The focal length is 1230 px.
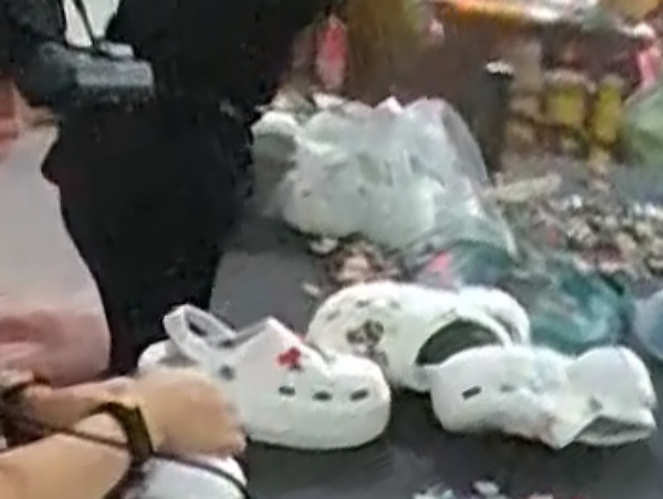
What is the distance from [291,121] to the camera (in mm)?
2213

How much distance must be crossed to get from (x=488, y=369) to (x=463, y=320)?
0.290ft

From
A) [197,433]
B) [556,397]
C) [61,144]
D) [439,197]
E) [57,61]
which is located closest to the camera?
[57,61]

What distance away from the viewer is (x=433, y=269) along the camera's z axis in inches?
60.40

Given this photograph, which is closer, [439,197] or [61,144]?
[439,197]

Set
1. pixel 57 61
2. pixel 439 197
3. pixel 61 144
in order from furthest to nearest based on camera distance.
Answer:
pixel 61 144
pixel 439 197
pixel 57 61

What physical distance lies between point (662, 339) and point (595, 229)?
0.517m

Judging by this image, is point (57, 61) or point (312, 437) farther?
point (312, 437)

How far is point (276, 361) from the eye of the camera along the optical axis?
1250 mm

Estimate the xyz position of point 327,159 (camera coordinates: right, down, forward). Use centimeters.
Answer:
(-0.6, -14.3, 198.6)

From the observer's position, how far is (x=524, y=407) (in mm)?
1242

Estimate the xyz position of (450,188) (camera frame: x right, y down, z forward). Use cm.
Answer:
(17.9, -9.2, 185.2)

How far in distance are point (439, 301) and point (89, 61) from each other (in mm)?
579

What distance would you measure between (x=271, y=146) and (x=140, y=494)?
4.089ft

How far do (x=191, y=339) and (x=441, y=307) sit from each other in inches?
10.76

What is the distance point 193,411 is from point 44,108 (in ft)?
0.965

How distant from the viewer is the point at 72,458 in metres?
0.900

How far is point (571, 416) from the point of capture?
1243 mm

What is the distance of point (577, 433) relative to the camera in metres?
1.241

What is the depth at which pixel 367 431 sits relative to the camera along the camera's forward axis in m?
1.274

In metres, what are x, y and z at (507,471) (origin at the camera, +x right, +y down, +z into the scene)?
(0.200, 0.253, 1.386)

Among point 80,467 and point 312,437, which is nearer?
point 80,467

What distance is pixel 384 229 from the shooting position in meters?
1.838
